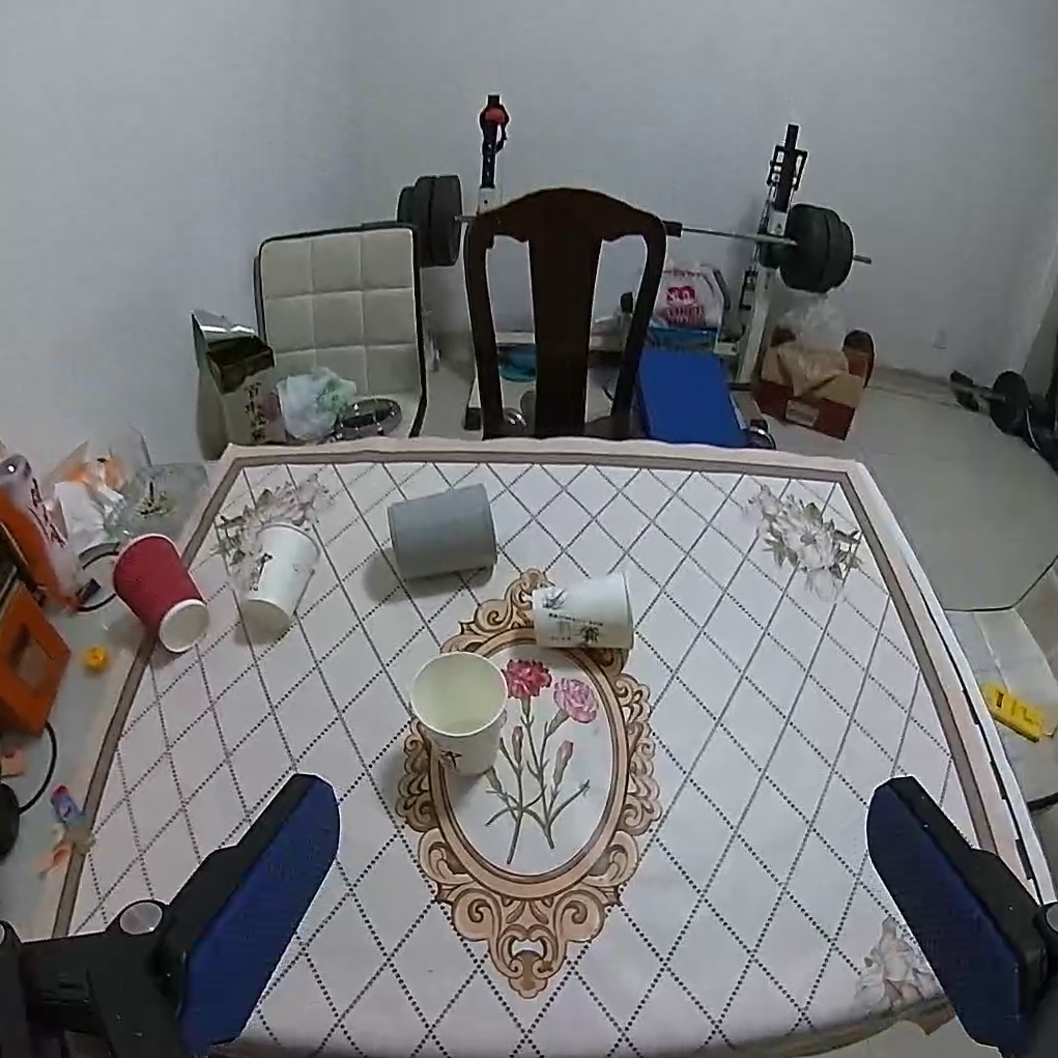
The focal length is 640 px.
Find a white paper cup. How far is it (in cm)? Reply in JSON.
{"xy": [592, 611], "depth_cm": 54.8}
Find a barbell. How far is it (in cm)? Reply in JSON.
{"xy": [816, 256], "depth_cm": 176.4}
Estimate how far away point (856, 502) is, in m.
0.78
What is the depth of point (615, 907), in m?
0.43
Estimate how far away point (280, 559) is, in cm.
55.9
